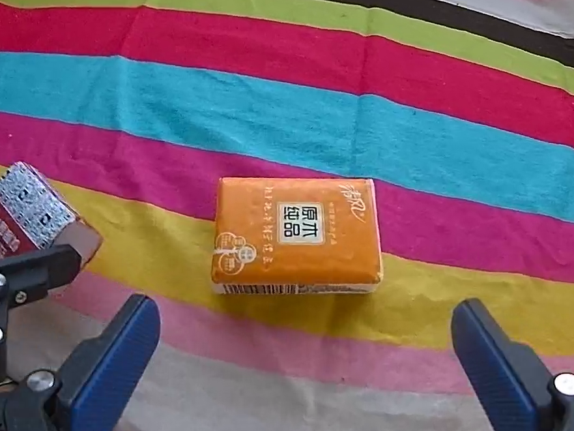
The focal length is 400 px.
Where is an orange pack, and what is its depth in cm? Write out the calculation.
Position in the image: (284, 236)
Endpoints: (215, 236), (378, 236)
Size in pixels = 378 − 215 = 163 px
True size ≈ 7.2 cm
Distance = focal length × true size / size in pixels = 400 × 7.2 / 163 = 17.7 cm
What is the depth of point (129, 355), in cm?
8.9
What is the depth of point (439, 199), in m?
0.220
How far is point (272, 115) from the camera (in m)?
0.243
